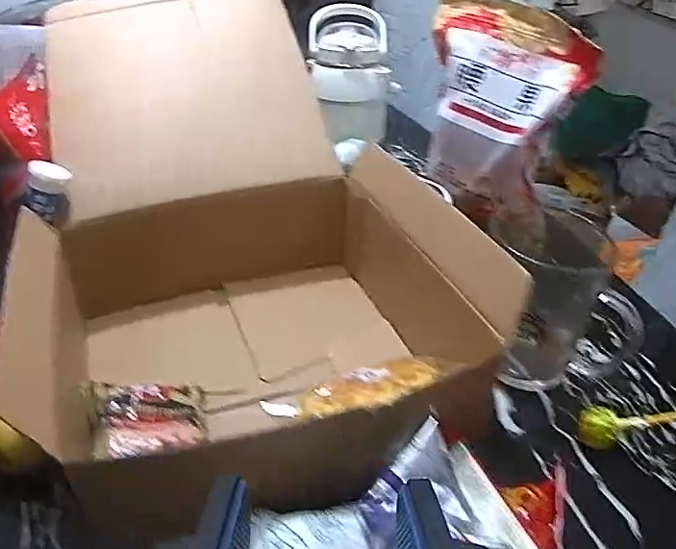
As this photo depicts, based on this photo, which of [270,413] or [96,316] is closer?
[270,413]

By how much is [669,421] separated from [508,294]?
0.611ft

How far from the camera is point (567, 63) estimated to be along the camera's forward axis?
1.488 ft

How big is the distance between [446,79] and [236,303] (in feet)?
0.914

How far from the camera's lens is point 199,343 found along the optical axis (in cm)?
43.2

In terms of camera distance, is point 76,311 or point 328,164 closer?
point 76,311

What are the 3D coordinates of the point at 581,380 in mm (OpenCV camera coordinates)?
(183, 75, 411)

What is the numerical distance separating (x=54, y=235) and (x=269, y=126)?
7.72 inches

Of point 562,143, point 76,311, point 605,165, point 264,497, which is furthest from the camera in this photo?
point 562,143

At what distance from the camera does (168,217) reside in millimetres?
444

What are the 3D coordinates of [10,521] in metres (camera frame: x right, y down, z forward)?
(-0.198, 0.145, 0.294)

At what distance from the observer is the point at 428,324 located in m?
0.395

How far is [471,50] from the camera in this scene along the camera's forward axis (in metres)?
0.496

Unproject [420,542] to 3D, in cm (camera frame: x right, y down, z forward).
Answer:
(1.4, 4.5, 9.2)

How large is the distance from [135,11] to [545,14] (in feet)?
1.219

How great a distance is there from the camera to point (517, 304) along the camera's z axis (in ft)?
1.008

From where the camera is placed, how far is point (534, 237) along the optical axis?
0.414 meters

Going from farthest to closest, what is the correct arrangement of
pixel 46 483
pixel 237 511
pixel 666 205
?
pixel 666 205
pixel 46 483
pixel 237 511

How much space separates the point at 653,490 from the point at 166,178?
416 mm

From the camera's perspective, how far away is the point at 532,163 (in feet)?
1.660

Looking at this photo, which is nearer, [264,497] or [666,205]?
[264,497]

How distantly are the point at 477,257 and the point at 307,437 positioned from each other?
14.8 cm

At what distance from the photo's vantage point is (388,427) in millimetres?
287
